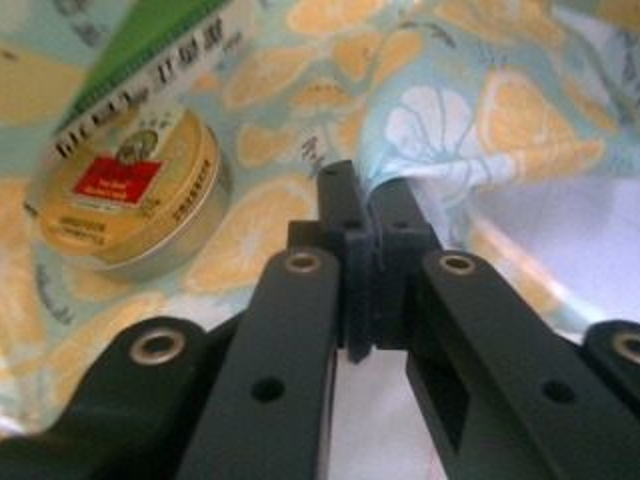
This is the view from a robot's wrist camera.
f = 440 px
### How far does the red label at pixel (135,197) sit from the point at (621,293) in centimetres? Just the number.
23.6

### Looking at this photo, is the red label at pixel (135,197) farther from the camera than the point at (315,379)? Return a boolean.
true

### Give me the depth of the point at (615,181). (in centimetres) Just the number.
24.1

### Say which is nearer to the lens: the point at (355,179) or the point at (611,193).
point at (355,179)

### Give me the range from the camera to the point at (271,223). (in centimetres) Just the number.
19.7

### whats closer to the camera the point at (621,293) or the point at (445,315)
point at (445,315)

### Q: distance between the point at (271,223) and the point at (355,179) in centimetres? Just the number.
9.4

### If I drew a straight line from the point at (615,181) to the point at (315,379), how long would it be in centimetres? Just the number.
25.6

